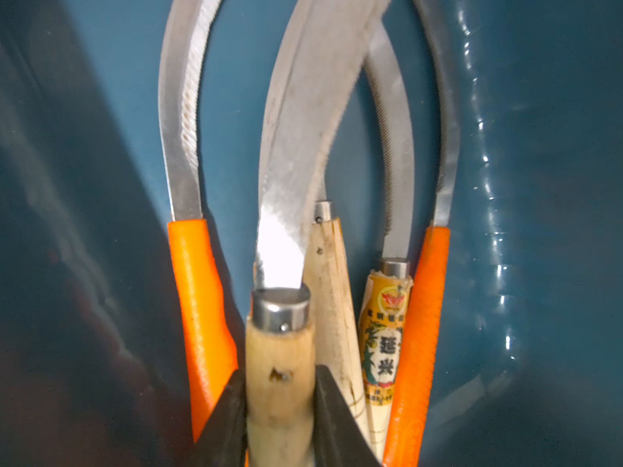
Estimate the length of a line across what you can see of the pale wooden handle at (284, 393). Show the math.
True size ~ 1.9 cm
Opposite edges: (246, 393), (312, 393)
Size in pixels = 312 - 246 = 66 px
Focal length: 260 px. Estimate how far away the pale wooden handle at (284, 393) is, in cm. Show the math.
Depth = focal length * true size / size in pixels = 260 * 1.9 / 66 = 7.5 cm
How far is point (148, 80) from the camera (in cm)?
10.6
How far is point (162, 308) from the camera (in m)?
0.119
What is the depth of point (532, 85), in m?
0.124
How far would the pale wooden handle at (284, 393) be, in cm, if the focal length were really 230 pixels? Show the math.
Depth = focal length * true size / size in pixels = 230 * 1.9 / 66 = 6.6 cm
